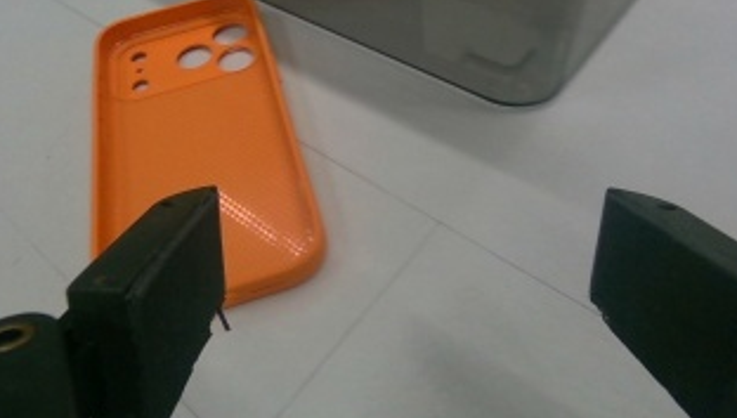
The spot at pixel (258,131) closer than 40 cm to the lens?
yes

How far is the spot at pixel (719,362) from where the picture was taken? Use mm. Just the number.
71

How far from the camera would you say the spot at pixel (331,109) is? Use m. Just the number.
0.21

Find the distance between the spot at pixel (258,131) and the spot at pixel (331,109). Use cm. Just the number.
3

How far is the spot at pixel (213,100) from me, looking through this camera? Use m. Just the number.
0.21

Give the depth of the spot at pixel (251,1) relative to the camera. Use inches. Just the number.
9

